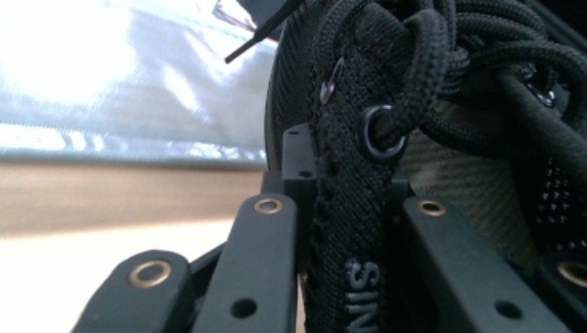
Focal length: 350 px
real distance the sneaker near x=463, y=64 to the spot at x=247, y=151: 301 millimetres
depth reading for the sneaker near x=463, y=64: 83 millimetres
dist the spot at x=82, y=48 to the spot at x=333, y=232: 340 millimetres
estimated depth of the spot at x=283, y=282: 57 millimetres
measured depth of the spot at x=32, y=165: 230 millimetres
